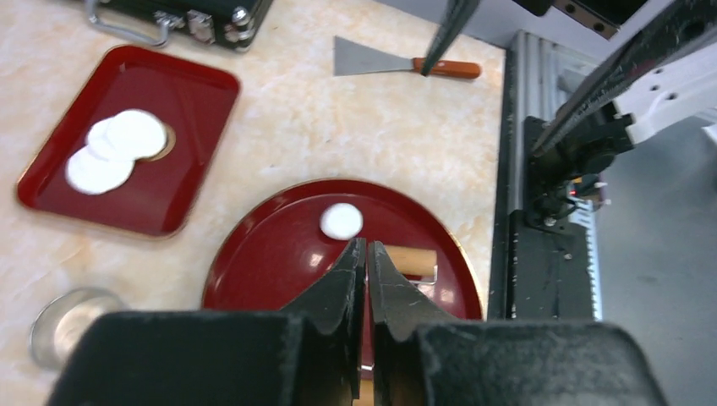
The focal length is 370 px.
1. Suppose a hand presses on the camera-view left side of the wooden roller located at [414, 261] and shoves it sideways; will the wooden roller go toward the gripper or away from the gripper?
Away from the gripper
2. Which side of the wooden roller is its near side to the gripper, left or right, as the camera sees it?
Left
